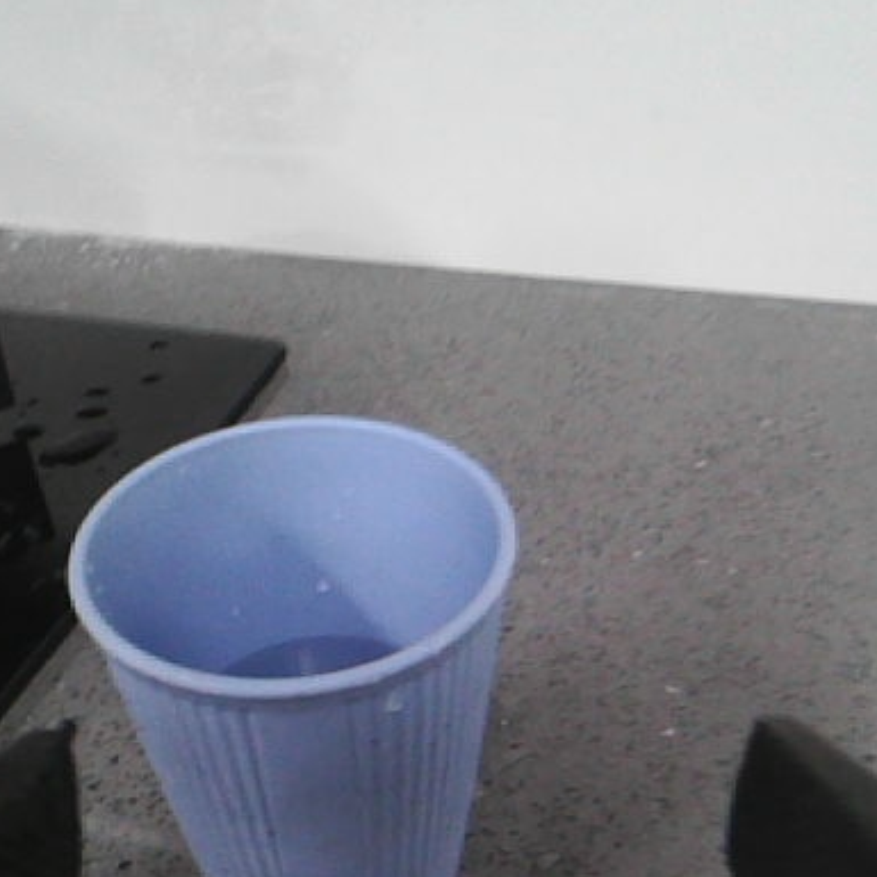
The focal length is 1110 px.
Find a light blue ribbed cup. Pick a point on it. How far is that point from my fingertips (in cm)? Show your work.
Where the fingertips would meet: pixel (425, 803), depth ≈ 11.7 cm
Light blue ribbed cup: pixel (269, 556), depth ≈ 24.8 cm
Ahead = object depth − fingertip depth = 24.8 − 11.7 = 13.1 cm
Right of the fingertips ≈ -3.4 cm
Down from the fingertips ≈ -1.9 cm
Straight-line distance = √(ahead² + right² + down²) = √(13.1² + (-3.4)² + (-1.9)²) = 13.7 cm
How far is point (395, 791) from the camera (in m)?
0.200
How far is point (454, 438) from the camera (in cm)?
42.5
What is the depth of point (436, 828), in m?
0.221
